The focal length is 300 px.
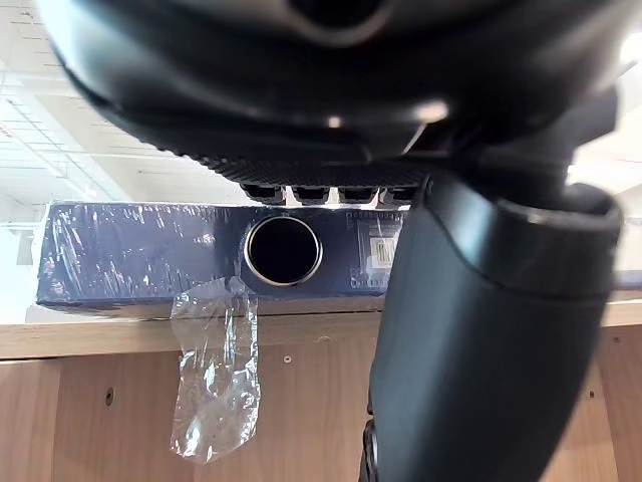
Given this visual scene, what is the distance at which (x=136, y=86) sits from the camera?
1.66 inches

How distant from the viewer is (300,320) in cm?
16.6

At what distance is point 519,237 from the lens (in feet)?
0.13

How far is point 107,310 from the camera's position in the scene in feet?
0.35

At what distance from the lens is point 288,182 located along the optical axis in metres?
0.07

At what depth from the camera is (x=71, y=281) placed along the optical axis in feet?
0.32

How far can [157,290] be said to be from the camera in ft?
0.33

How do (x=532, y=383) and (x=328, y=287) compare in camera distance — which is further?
(x=328, y=287)

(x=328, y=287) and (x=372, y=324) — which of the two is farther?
(x=372, y=324)

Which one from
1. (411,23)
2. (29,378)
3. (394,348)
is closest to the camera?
(411,23)

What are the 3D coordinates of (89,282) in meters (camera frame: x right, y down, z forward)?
(-0.080, 0.008, 0.098)

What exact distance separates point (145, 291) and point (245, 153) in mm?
73

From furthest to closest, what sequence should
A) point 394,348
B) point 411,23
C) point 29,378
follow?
1. point 29,378
2. point 394,348
3. point 411,23

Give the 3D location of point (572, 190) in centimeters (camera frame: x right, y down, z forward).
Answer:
(3.6, -1.0, 4.5)

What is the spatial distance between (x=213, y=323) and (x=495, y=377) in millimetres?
98

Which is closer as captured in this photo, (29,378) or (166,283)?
(166,283)

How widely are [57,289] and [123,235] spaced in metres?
0.03

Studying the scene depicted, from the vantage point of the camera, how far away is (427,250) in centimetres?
5.1

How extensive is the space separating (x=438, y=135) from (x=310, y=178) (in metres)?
0.03

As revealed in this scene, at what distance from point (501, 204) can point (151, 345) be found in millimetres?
151

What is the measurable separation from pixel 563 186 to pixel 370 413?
69mm

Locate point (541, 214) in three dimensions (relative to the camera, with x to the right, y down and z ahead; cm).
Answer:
(2.7, -0.5, 3.8)

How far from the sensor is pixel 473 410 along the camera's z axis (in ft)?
0.15
